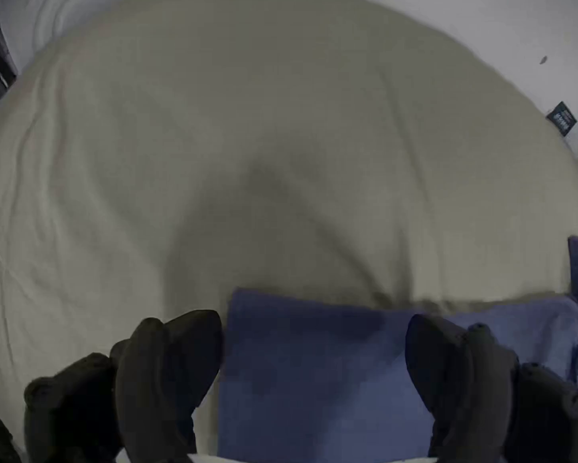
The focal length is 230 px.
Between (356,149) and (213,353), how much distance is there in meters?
0.167

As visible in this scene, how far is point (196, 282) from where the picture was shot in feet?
0.407

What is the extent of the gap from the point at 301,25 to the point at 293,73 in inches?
6.33

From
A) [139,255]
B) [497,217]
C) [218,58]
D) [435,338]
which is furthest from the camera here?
[218,58]

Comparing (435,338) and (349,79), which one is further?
(349,79)

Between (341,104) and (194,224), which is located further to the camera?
(341,104)

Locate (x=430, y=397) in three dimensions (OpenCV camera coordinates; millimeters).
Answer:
(51, 65, 59)

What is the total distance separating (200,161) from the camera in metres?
0.149

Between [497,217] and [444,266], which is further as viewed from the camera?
[497,217]

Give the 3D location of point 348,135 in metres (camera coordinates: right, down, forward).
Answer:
(0.048, -0.079, 0.171)

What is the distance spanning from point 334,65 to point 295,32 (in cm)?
10.1

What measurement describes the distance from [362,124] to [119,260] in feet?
0.708

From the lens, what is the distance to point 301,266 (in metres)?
0.133

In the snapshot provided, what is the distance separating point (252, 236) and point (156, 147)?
0.106m

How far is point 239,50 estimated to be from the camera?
201mm

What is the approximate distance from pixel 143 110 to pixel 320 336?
0.753 ft

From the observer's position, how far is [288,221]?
5.55 inches

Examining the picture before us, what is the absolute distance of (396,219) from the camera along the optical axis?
149 millimetres

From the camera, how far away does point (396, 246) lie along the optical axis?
0.468 ft

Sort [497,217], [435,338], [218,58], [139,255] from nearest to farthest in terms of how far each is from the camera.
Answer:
1. [435,338]
2. [139,255]
3. [497,217]
4. [218,58]

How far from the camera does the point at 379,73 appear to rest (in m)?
0.218

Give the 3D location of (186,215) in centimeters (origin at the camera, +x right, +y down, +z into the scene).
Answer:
(-6.6, -0.9, 13.6)

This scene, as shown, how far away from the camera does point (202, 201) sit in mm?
140
